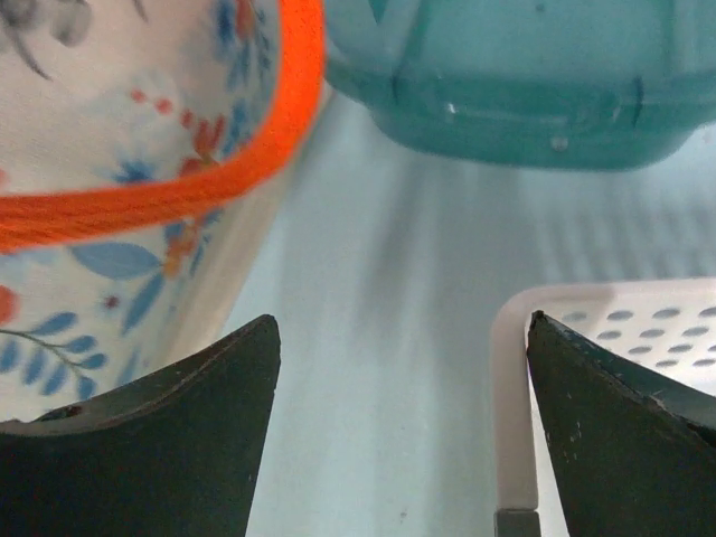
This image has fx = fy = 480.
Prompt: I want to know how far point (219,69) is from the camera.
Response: Approximately 190 millimeters.

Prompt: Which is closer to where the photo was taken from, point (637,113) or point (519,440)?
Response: Point (519,440).

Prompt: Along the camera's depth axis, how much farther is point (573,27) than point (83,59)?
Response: Approximately 192 millimeters.

